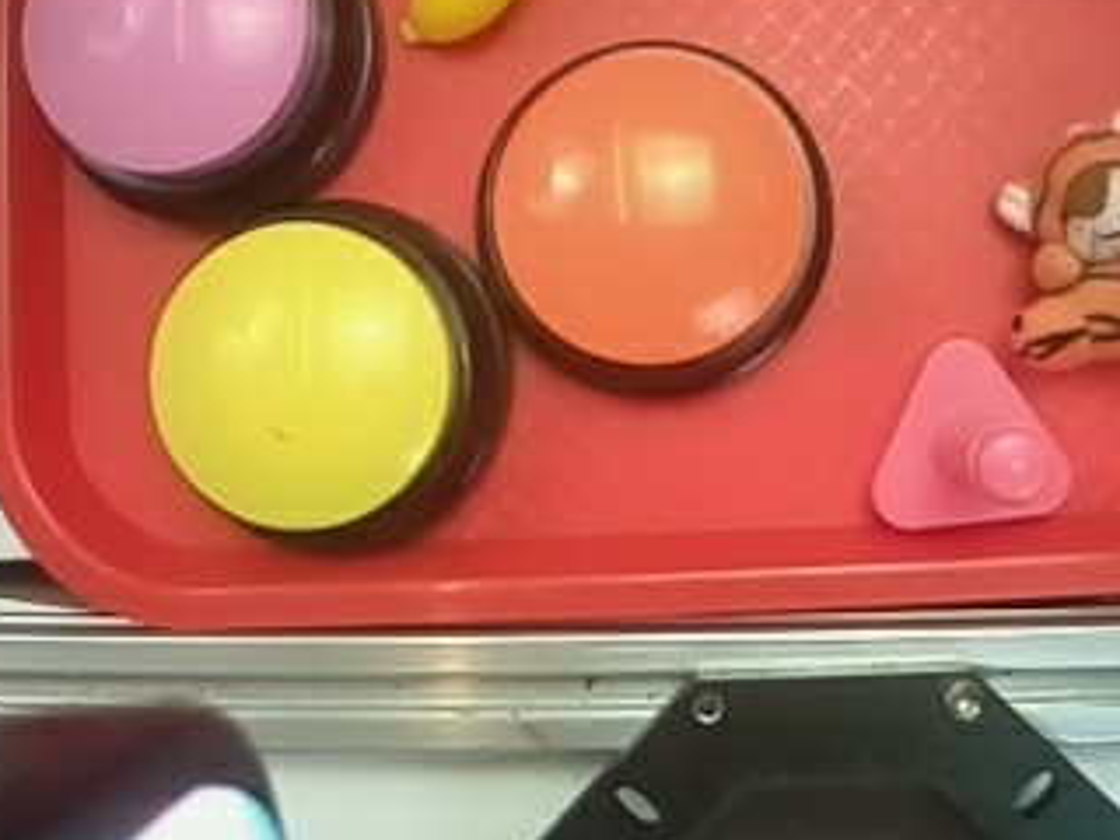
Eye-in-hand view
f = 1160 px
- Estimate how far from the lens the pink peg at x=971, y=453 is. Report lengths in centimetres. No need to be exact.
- 25 cm.
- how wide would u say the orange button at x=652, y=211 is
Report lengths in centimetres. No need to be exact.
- 8 cm.
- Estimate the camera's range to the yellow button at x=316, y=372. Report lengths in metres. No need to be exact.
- 0.25 m.
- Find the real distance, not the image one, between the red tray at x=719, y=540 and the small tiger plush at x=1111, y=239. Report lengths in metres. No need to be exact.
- 0.12 m.
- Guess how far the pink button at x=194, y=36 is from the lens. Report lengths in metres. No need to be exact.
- 0.26 m.
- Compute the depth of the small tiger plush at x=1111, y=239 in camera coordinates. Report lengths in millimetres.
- 262 mm.
